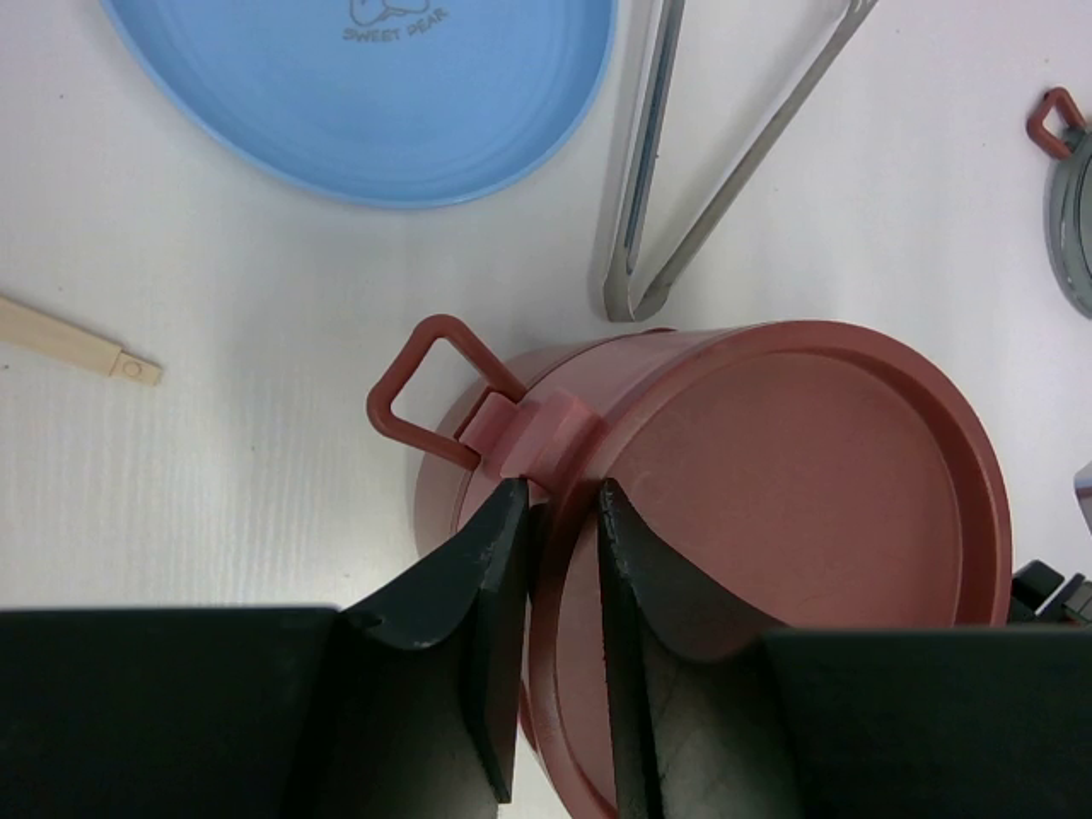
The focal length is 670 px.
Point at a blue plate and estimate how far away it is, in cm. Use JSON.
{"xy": [393, 103], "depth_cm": 27.5}
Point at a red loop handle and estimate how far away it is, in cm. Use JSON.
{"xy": [1055, 101], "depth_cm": 42.4}
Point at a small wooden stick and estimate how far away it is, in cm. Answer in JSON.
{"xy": [28, 328], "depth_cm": 23.5}
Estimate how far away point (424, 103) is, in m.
0.280
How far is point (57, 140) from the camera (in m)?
0.237
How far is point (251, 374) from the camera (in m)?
0.265
